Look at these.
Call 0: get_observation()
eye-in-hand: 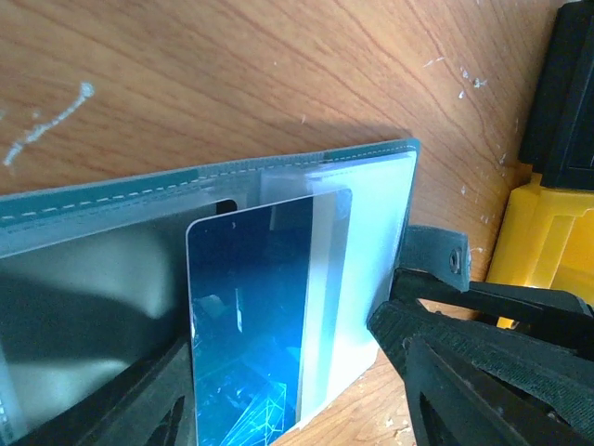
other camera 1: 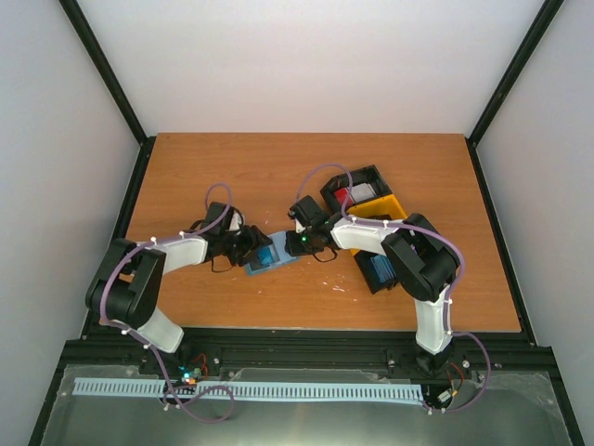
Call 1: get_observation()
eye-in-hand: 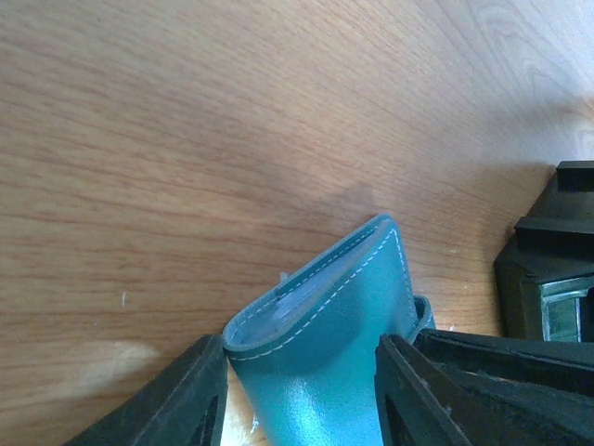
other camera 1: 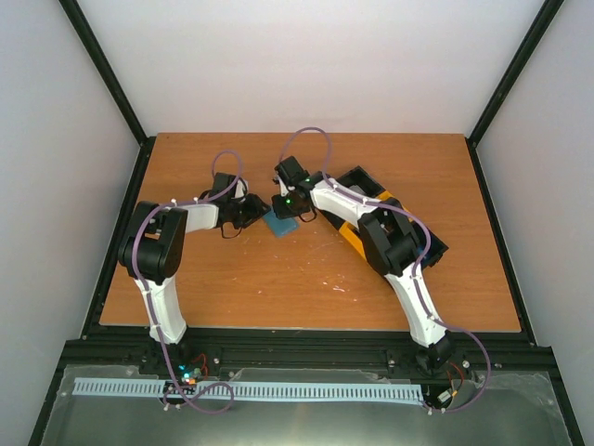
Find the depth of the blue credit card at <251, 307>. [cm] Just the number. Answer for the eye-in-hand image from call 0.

9.5

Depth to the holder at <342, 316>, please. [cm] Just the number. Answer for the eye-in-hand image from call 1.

10.1

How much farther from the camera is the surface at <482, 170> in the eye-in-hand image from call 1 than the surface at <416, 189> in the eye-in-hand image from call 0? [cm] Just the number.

2.9

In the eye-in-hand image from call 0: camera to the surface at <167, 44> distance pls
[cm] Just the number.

7.5

